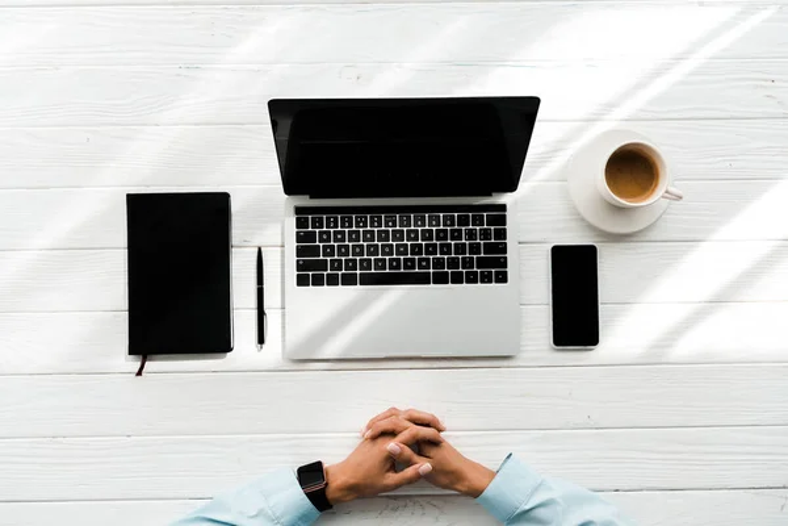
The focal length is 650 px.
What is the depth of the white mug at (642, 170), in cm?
95.7
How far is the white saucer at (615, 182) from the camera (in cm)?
101.4
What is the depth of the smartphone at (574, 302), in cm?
102.1
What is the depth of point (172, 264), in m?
0.998
